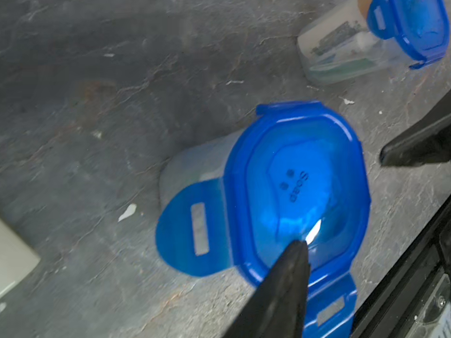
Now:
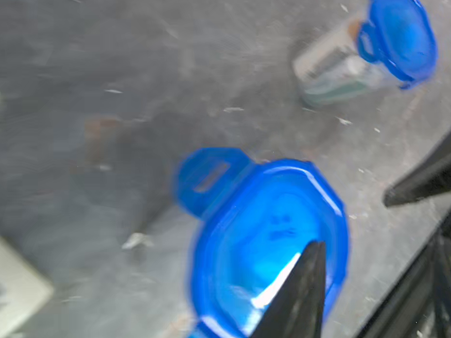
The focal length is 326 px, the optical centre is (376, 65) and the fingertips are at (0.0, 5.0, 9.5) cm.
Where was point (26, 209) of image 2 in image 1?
[12, 173]
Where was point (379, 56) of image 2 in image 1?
[392, 31]
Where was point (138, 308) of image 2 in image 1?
[132, 281]
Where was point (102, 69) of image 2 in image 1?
[96, 31]
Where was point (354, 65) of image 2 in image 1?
[363, 42]
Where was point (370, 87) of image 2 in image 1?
[379, 65]
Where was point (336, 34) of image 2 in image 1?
[344, 9]
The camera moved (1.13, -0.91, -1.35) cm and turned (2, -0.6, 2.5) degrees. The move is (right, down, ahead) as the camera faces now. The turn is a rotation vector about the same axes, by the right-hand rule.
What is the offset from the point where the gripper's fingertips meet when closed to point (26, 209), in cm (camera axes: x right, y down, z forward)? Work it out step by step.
Same point in image 1: (12, 173)
Lens distortion: small
Corrected for the turn = (12, 173) rotated by (-2, 0.6, -2.5) degrees = (20, 200)
Shift in y = 200 − 209 = -9 px, too small to triangulate
Depth ≈ 20.5 cm
Right of the camera ≈ -22.1 cm
Down from the camera ≈ 8.5 cm
Offset = (right, down, depth) − fingertips = (-22.1, 8.5, 20.5) − (0.0, 5.0, 9.5) = (-22.1, 3.5, 11.0) cm
Would the fingertips close on that exact spot? no
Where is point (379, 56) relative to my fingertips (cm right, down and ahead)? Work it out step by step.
Same point in image 1: (392, 31)
Lens distortion: small
Corrected for the turn = (392, 31) rotated by (-2, 0.6, -2.5) degrees = (394, 42)
Shift in x = 394 − 379 = 15 px
Pixels from centre = 394 − 376 = 18 px
Depth = (focal length × move right − pixels from centre × move ahead) ÷ shift = (326 × 1.13 − 18 × (-1.35)) ÷ 15 = (368.38 − (-24.3)) ÷ 15 = 392.68 ÷ 15 = 26.2 cm
Right of the camera = (x − centre x) × depth ÷ focal length = (379 − 376) × 26.2 ÷ 326 = 0.2 cm
Down from the camera = (y − centre y) × depth ÷ focal length = (56 − 65) × 26.2 ÷ 326 = -0.7 cm
Offset = (right, down, depth) − fingertips = (0.2, -0.7, 26.2) − (0.0, 5.0, 9.5) = (0.2, -5.7, 16.7) cm
Would the fingertips close on that exact spot? no
